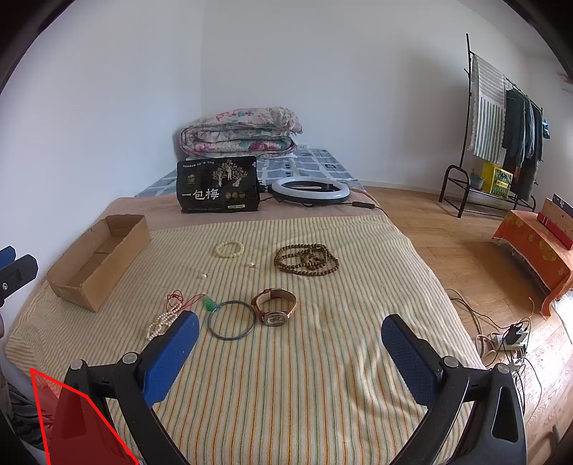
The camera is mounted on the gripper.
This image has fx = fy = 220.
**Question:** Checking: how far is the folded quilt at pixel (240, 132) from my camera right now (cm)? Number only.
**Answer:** 116.5

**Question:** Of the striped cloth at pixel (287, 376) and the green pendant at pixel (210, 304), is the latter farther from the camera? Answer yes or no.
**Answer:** yes

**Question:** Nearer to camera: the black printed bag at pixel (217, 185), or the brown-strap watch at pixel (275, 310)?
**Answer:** brown-strap watch

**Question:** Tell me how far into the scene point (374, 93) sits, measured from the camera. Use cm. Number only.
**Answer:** 137.5

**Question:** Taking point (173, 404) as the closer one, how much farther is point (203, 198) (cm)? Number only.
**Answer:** 39.0

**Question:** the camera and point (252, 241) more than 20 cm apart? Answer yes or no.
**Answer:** yes

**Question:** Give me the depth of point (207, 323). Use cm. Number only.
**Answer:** 28.9

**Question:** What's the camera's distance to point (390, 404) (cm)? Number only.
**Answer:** 18.7

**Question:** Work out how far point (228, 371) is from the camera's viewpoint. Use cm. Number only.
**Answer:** 23.0

